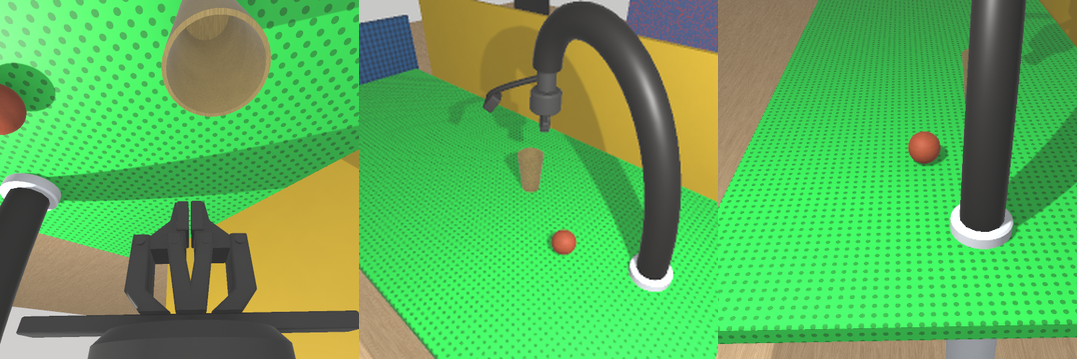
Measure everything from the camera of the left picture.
Along the camera's viewing axis, the cup at column 214, row 57 is 22cm out.
In this image, the depth of pixel column 148, row 19 is roughly 23cm.
From the lens, pixel column 102, row 74 is about 27cm away.
Of pixel column 338, row 132 and pixel column 234, row 180, the shallower in depth is pixel column 338, row 132.
Of the two, pixel column 251, row 164 and pixel column 239, row 34, the one nearest the camera is pixel column 239, row 34.
